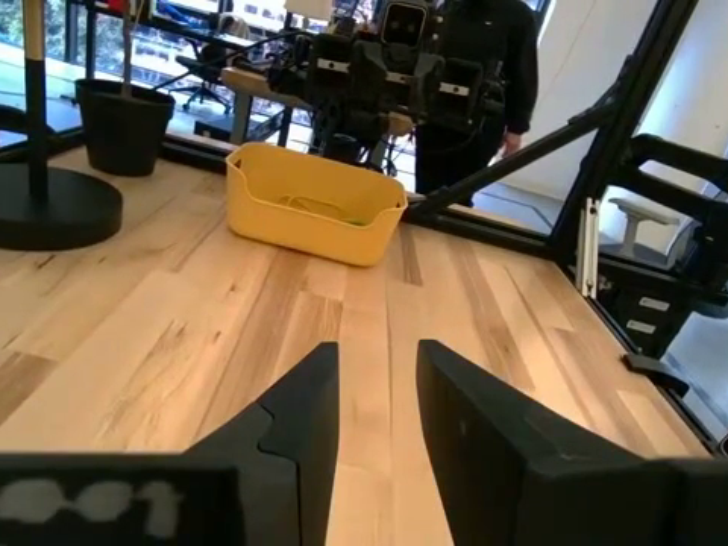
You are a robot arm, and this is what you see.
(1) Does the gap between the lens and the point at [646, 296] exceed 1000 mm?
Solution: No.
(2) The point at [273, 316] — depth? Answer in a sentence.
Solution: In camera coordinates, the point at [273, 316] has a depth of 42.4 cm.
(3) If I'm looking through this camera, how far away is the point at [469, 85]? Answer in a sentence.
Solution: From where the picture was taken, the point at [469, 85] is about 56.6 cm away.
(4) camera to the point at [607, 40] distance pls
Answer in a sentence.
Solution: The estimated depth of the point at [607, 40] from the camera is 390.7 cm.
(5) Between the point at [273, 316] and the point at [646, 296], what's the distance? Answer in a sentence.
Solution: As the crow flies, the point at [273, 316] to the point at [646, 296] is 64.6 cm.
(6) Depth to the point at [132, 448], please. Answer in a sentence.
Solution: Looking through the camera, the point at [132, 448] is about 26.5 cm away.
